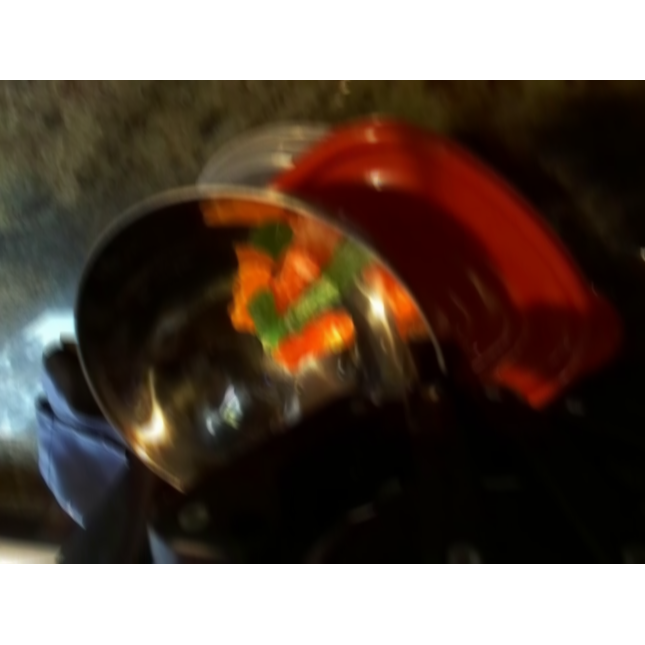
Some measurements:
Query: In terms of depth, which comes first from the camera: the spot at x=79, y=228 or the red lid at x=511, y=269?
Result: the red lid at x=511, y=269
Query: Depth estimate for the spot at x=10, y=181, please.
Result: 35.5 cm
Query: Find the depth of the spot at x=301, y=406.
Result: 20.6 cm
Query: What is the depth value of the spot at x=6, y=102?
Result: 32.0 cm
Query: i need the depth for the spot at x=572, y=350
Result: 20.0 cm
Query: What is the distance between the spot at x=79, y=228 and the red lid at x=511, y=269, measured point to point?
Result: 30.7 cm
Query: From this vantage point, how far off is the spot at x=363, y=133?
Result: 17.6 cm
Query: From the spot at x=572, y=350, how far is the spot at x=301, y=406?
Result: 11.4 cm
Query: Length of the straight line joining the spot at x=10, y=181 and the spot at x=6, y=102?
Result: 5.7 cm
